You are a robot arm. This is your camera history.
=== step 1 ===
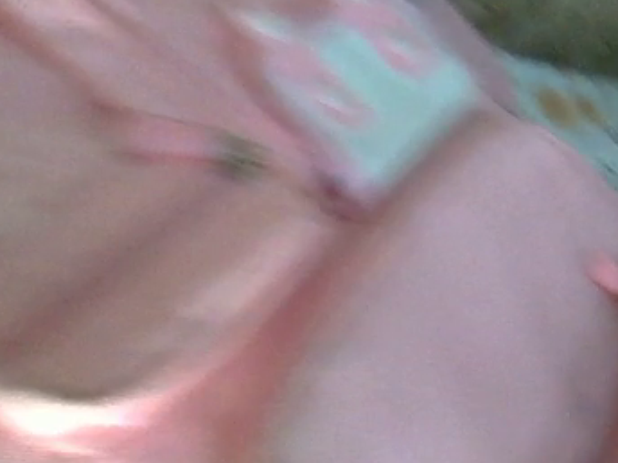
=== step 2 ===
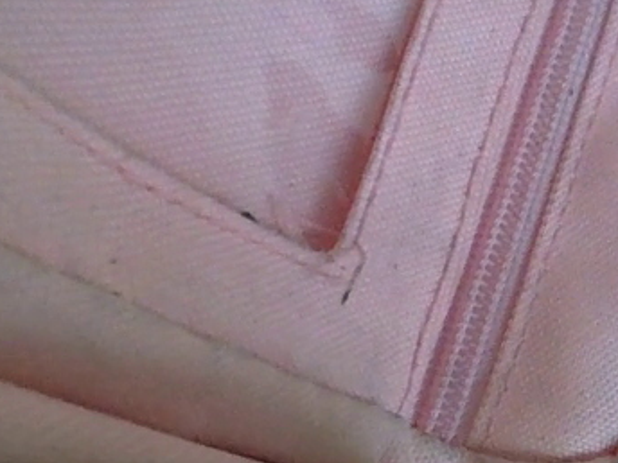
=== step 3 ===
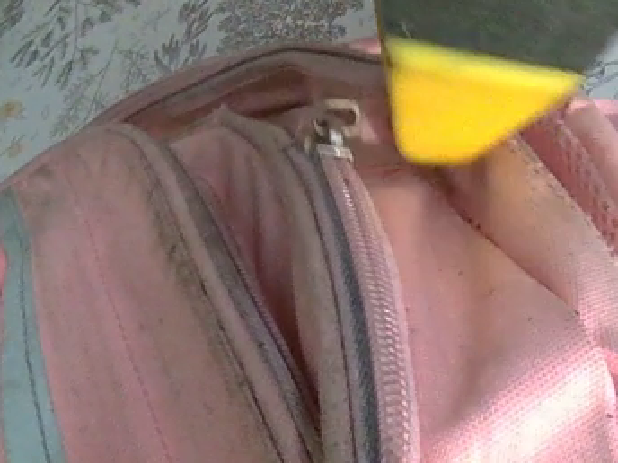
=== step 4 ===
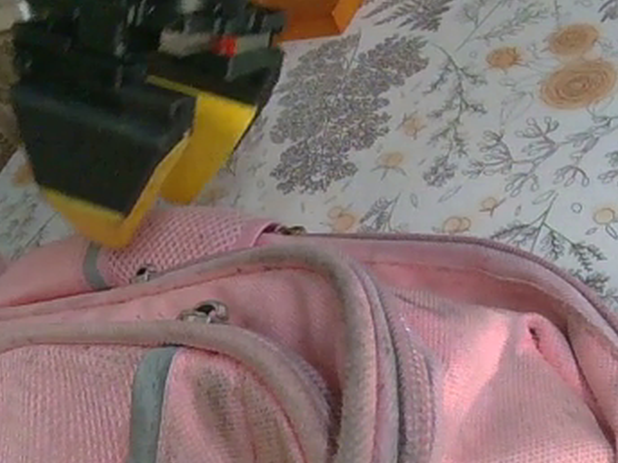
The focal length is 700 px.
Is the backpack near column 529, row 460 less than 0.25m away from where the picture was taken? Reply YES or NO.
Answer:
YES
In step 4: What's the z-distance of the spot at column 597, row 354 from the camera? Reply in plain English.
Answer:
The distance between the lens and the spot at column 597, row 354 is 0.123m.
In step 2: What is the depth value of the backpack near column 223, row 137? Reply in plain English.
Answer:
From the lens, the backpack near column 223, row 137 is about 0.082m away.
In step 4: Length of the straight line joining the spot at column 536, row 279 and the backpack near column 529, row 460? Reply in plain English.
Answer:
The backpack near column 529, row 460 lies at a distance from the spot at column 536, row 279 of about 0.047m.
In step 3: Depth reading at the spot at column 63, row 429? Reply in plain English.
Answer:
The depth of the spot at column 63, row 429 is 0.147m.
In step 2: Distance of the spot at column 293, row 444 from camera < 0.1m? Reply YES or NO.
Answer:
YES
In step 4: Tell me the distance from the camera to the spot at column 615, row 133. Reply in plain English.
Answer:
Looking through the camera, the spot at column 615, row 133 is about 0.330m away.
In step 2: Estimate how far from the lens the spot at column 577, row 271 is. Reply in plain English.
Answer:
The camera sees the spot at column 577, row 271 at a depth of 0.104m.
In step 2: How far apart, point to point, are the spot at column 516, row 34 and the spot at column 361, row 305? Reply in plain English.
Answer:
In the real scene, the spot at column 516, row 34 and the spot at column 361, row 305 are separated by 0.048m, point to point.
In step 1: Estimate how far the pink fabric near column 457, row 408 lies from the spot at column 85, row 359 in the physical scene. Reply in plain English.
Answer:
A straight line from the spot at column 85, row 359 to the pink fabric near column 457, row 408 would be 0.110m long.
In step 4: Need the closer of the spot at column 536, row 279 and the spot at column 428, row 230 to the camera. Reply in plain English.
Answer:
Looking at the spot at column 536, row 279 and the spot at column 428, row 230, what sits nearer the lens is the spot at column 536, row 279.
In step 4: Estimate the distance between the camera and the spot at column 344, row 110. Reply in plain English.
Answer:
The z-distance from the camera to the spot at column 344, row 110 is 0.440m.
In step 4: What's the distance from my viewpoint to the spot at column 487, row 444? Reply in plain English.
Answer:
Measured from the camera, the spot at column 487, row 444 is 0.110m away.
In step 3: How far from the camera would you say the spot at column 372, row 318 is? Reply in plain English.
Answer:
The spot at column 372, row 318 sits 0.100m from the camera.
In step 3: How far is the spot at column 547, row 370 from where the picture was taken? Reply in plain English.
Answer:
The spot at column 547, row 370 sits 0.114m from the camera.
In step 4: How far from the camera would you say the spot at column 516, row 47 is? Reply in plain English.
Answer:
The range from the camera to the spot at column 516, row 47 is 0.409m.
